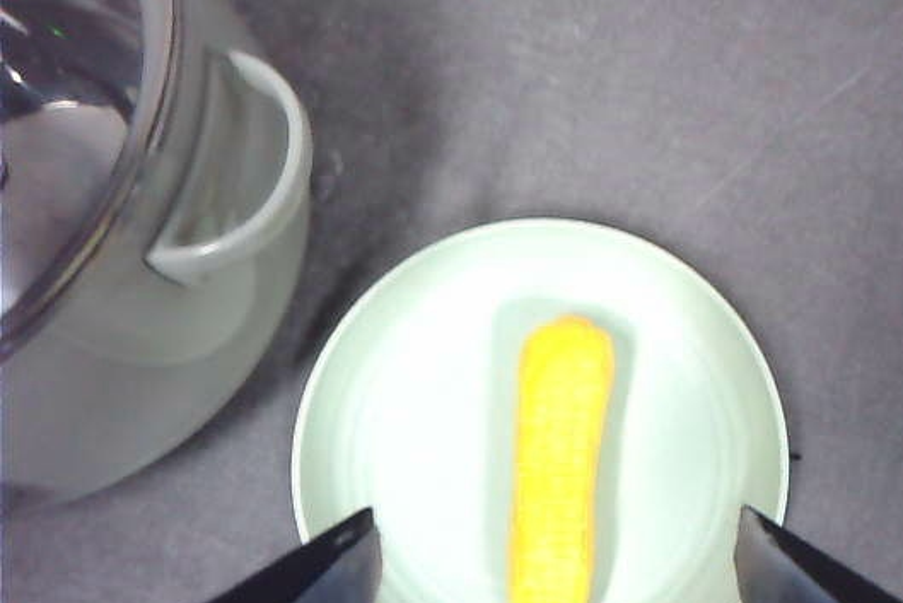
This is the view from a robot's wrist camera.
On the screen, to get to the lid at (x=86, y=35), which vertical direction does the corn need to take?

up

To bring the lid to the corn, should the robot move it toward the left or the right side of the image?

right

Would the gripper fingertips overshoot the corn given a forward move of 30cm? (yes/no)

yes

